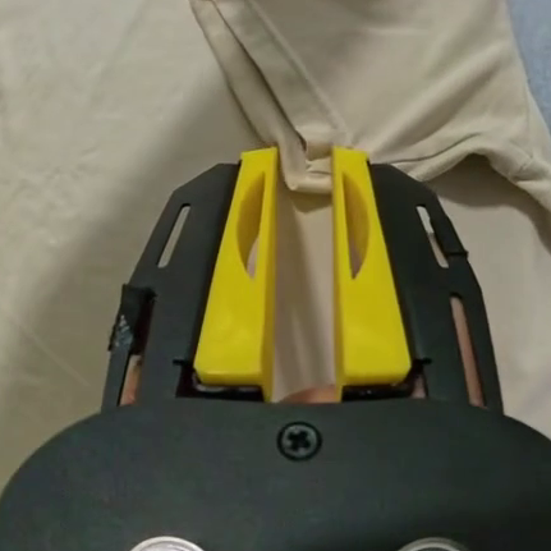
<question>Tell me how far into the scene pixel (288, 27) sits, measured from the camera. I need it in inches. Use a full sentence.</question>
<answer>The z-distance from the camera to pixel (288, 27) is 9 in.</answer>
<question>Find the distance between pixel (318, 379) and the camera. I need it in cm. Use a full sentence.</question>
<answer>From the viewpoint of this photo, pixel (318, 379) is 21 cm away.</answer>
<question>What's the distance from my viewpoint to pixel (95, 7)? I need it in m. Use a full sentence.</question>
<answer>Looking through the camera, pixel (95, 7) is about 0.26 m away.</answer>
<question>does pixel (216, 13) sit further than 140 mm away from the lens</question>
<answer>yes</answer>
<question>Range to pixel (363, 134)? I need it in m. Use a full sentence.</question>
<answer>The estimated depth of pixel (363, 134) from the camera is 0.20 m.</answer>
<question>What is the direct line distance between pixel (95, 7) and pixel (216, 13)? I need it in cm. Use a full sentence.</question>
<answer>Going straight from pixel (95, 7) to pixel (216, 13) covers 15 cm.</answer>
